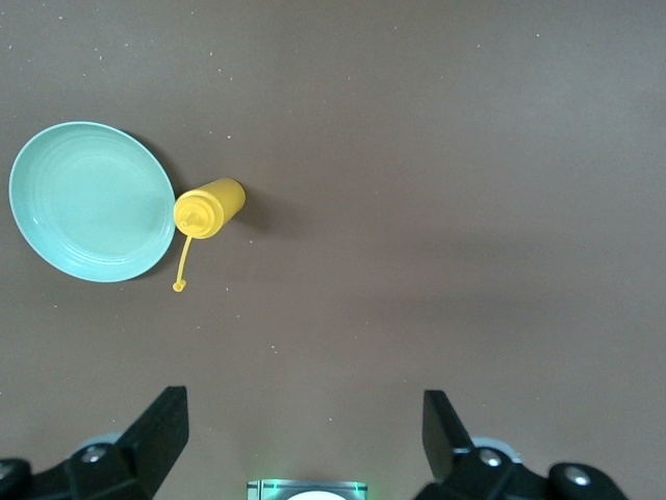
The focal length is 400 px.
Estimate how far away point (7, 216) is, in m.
0.51
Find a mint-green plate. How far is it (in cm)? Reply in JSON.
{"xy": [91, 195], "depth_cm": 50.5}
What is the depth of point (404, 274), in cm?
55.5
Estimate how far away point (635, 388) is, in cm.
62.4
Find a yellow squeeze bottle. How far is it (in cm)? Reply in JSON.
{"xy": [204, 208], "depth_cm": 37.1}
